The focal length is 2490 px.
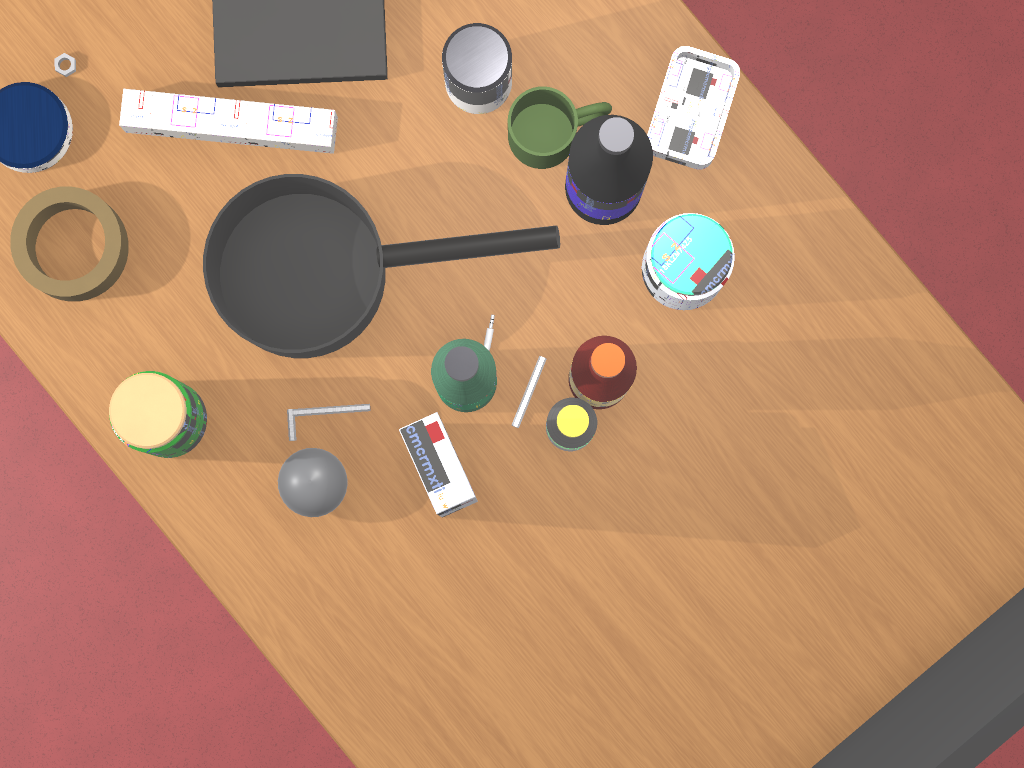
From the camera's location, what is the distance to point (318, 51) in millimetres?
2429

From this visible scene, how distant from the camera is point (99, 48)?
8.050 feet

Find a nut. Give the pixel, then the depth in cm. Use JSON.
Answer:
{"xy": [70, 69], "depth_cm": 244.2}

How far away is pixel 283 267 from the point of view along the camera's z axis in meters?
2.434

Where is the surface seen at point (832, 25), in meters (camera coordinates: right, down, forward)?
(0.420, -0.469, 3.261)

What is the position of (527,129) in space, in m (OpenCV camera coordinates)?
(0.015, -0.250, 2.444)

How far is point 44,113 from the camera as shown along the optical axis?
2.414 m

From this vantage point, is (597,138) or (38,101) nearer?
(597,138)

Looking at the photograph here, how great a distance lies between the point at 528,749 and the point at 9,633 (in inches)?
40.93

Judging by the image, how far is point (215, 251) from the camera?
2391mm

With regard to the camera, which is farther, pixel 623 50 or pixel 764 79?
pixel 764 79

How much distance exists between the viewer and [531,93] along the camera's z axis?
7.809 feet

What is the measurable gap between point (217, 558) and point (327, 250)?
0.318 m

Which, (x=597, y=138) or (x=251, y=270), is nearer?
(x=597, y=138)

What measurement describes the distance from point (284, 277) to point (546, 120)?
0.299 m

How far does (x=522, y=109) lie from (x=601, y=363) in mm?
353

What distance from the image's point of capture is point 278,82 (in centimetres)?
243.9

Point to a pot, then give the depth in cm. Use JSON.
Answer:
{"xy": [318, 263], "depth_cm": 243.4}

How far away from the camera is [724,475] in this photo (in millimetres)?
2424
